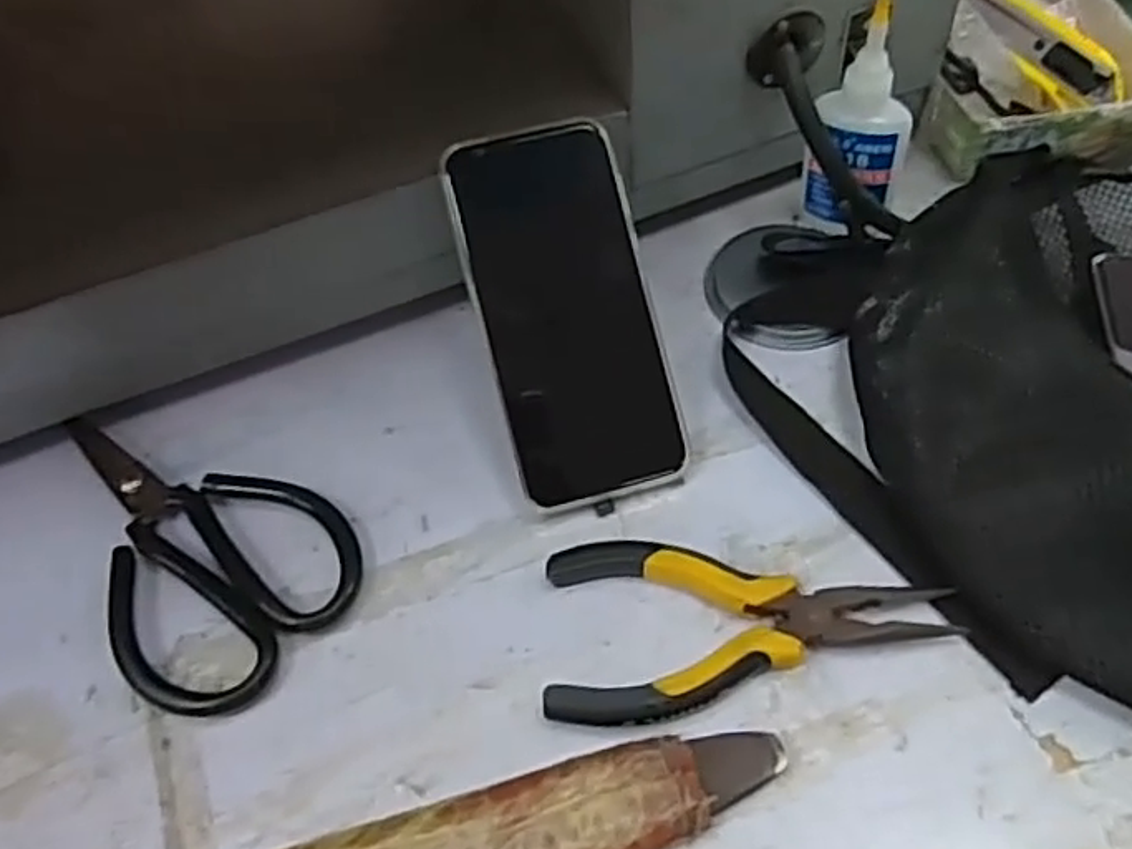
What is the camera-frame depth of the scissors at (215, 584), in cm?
41.2
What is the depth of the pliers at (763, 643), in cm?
37.5
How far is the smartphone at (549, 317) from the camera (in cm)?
41.9
